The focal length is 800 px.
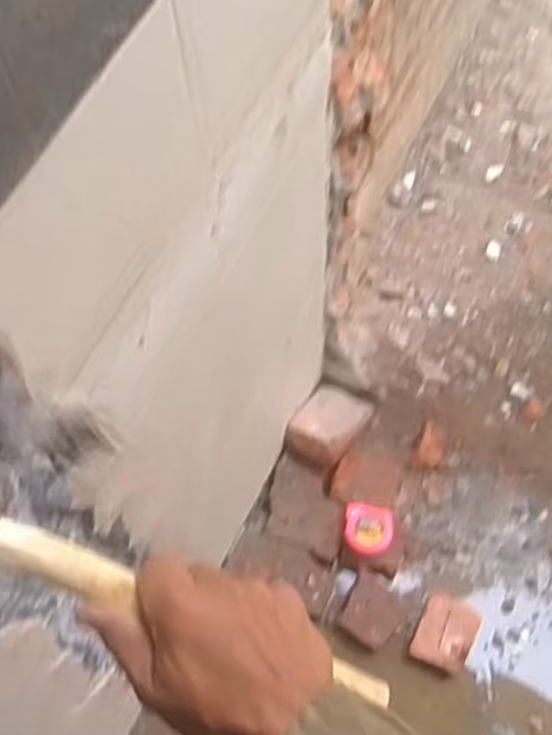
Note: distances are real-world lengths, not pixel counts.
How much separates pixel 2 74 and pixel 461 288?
48.44 inches

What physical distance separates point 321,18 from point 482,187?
928 mm

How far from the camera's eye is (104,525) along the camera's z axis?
0.85 metres

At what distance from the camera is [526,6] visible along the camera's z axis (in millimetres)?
1943

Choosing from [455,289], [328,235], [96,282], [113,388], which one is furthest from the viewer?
[455,289]

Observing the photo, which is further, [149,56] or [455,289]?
[455,289]

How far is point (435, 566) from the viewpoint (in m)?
1.38

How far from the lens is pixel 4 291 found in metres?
0.55

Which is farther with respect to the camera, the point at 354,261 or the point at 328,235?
the point at 354,261

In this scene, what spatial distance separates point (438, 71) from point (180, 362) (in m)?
1.18

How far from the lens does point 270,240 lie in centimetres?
97.6

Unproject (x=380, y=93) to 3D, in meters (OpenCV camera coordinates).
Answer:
(0.135, -0.327, 1.064)

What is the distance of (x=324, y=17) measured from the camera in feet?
2.86

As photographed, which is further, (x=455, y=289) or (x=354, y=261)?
(x=455, y=289)

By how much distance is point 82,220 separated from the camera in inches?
23.72

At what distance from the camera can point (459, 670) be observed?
1268 millimetres

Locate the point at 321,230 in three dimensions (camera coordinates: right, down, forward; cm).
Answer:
(6.6, -17.7, 114.5)

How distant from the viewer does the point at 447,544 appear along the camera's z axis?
1403 mm

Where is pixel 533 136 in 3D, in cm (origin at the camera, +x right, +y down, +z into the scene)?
(55.7, -48.0, 178.6)

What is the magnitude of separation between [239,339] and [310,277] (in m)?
0.23

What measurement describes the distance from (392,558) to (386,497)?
0.11m

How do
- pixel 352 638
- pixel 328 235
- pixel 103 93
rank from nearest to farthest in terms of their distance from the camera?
1. pixel 103 93
2. pixel 328 235
3. pixel 352 638

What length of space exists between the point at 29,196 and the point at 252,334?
1.730ft
